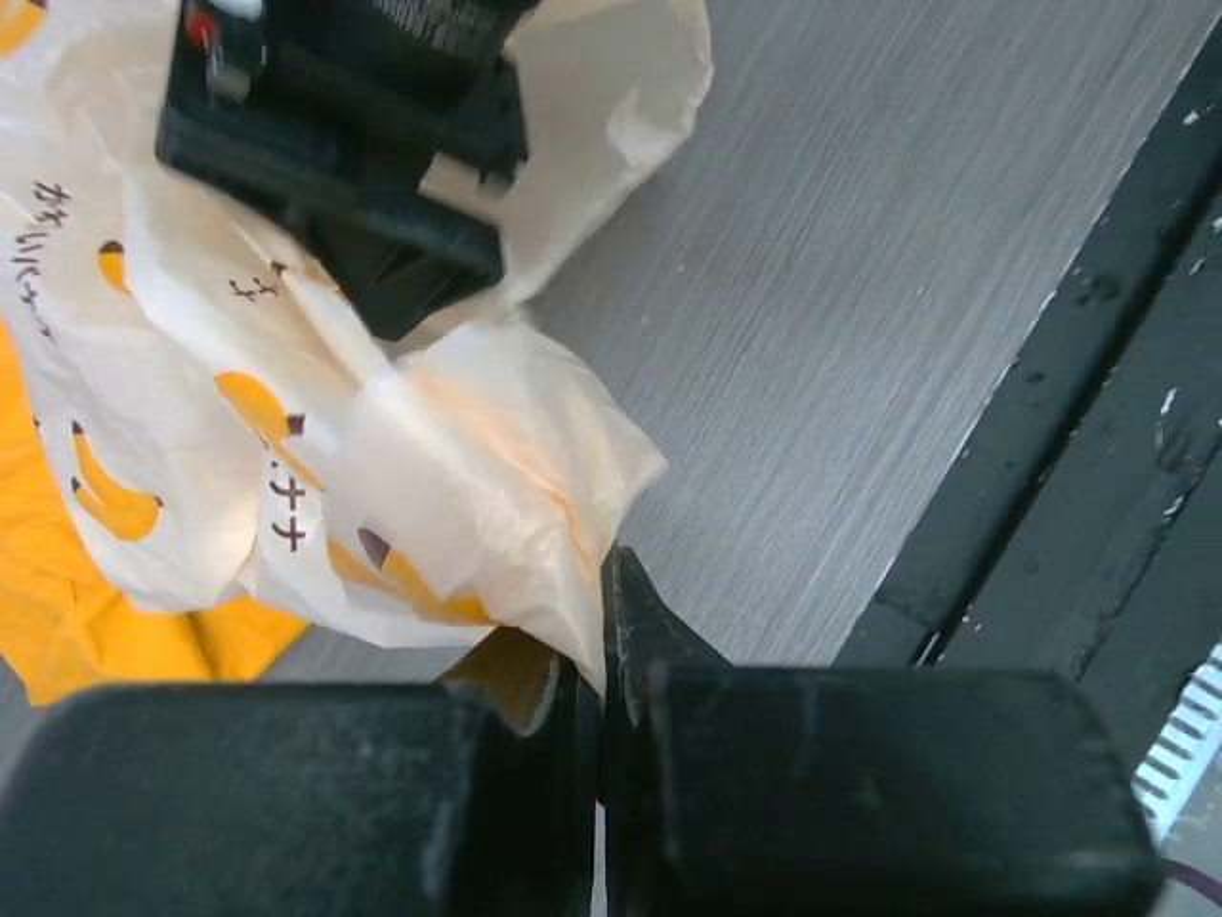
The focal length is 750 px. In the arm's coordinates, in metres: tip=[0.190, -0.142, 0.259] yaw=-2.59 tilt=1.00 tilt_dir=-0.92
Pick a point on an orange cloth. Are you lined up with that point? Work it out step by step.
Orange cloth: at (73, 635)
Going straight down, the gripper lands at: (671, 549)
Offset right in the picture ≈ -0.311 m
Offset up in the picture ≈ -0.046 m
Picture right, in the arm's axes = (cos(yaw), sin(yaw)) = (cos(-2.59), sin(-2.59)) = (-0.852, -0.524)
Picture up, in the arm's axes = (-sin(yaw), cos(yaw)) = (0.524, -0.852)
Move = offset right · picture right + offset up · picture up = -0.311 · (-0.852, -0.524) + (-0.046) · (0.524, -0.852) = (0.241, 0.202) m
New position = tip + move = (0.190, -0.142) + (0.241, 0.202) = (0.431, 0.060) m
Length of the move = √(0.241² + 0.202²) = 0.314 m
Lined up (within 0.02 m)? 0.314 ≥ 0.02, so no
